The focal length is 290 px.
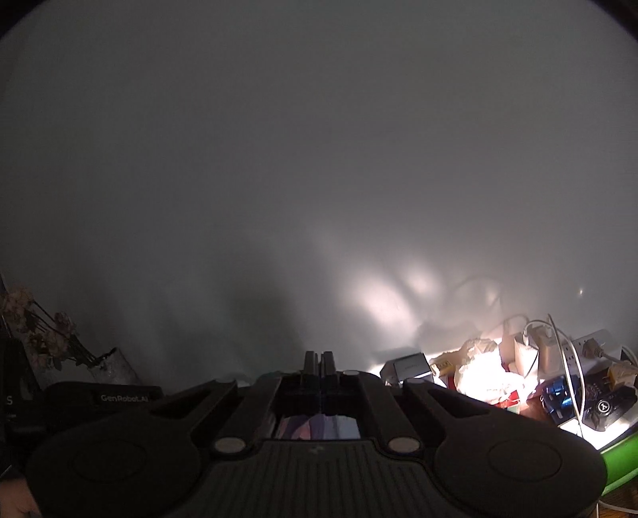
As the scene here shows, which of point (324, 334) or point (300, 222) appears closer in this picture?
point (300, 222)

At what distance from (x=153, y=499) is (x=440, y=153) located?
0.39 meters

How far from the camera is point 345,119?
325mm

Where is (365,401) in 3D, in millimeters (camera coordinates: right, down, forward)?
(14, 32, 80)

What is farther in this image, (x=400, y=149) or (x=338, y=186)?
(x=338, y=186)

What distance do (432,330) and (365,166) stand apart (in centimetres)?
25.6

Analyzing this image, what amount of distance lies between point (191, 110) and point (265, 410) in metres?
0.46

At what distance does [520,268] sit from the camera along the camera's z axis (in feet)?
1.11

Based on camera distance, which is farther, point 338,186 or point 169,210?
point 169,210

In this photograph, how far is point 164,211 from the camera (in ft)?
1.53

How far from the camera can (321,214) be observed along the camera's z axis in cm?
39.6

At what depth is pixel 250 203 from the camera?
418 millimetres

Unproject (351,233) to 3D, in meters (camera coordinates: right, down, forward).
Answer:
(0.048, -0.076, 0.398)

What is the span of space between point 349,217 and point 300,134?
5.17 inches

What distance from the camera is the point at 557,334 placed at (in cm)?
31.3

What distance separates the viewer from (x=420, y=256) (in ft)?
1.25

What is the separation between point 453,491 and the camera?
0.130 ft
